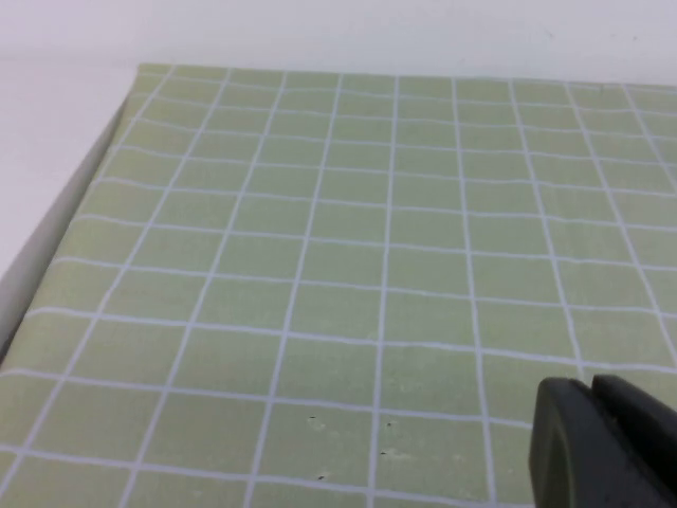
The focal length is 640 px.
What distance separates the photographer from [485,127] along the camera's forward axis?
0.510 m

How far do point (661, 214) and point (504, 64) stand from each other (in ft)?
0.724

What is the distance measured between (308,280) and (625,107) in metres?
0.347

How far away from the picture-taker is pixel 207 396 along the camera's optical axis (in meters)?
0.301

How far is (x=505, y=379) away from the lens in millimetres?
312

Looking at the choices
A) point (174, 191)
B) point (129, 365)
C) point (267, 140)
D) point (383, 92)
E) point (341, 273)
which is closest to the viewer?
point (129, 365)

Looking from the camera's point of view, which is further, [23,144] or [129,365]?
[23,144]

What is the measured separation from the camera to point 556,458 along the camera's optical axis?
0.309 ft

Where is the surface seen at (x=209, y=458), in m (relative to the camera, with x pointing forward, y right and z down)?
(0.276, -0.054, 0.085)

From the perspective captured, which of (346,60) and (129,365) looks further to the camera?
(346,60)

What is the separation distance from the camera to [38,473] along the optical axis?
26.9cm

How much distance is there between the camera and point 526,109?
1.754 feet

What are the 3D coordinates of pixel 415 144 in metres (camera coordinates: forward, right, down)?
(0.486, 0.061, -0.090)

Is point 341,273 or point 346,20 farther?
point 346,20

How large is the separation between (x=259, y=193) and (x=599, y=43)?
342 millimetres

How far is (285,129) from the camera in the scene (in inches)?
19.56

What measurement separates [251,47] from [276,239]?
25.3 centimetres

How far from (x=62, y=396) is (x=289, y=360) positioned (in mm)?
106

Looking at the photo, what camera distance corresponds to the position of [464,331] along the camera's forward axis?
33.5cm

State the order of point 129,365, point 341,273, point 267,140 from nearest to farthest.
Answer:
point 129,365
point 341,273
point 267,140

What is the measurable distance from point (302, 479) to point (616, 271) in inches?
8.84

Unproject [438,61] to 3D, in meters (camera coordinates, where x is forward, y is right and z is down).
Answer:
(0.575, 0.093, -0.180)

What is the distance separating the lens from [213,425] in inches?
11.38
